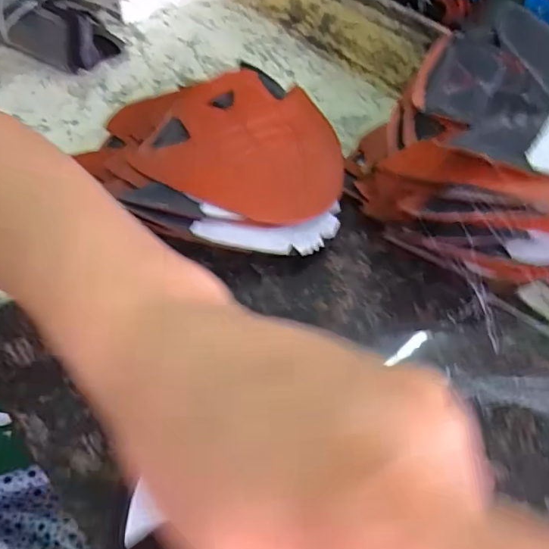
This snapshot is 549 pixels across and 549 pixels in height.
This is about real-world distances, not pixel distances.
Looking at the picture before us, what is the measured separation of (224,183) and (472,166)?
0.219 m

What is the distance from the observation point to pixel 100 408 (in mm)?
139

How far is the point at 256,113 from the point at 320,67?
0.753 ft

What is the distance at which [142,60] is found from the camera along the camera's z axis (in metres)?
0.645

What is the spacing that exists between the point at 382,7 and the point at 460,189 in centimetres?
32.9

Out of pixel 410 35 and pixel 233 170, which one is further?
pixel 410 35

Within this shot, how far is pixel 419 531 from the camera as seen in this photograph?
0.085 meters

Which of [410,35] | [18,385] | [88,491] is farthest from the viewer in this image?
[410,35]

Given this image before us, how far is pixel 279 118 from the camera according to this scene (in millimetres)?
465

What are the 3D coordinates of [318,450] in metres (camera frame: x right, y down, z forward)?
(0.008, 0.034, 0.098)

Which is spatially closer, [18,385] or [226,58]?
[18,385]

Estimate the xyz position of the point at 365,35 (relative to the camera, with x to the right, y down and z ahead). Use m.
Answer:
(0.113, -0.297, 0.658)

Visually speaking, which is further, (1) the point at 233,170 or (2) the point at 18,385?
(1) the point at 233,170

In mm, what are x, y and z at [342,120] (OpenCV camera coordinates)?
(77, -174, 593)

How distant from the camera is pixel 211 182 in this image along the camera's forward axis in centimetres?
48.8

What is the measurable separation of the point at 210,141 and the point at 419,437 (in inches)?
16.15

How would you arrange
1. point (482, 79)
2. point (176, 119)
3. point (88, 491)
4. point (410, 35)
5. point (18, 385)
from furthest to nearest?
point (410, 35) > point (176, 119) > point (482, 79) > point (18, 385) > point (88, 491)

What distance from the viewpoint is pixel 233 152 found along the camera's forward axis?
18.59 inches

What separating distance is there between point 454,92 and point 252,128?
174 mm

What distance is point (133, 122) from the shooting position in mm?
537

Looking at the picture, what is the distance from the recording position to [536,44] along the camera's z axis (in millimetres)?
459

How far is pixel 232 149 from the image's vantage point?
0.471m

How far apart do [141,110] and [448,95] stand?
30.3cm
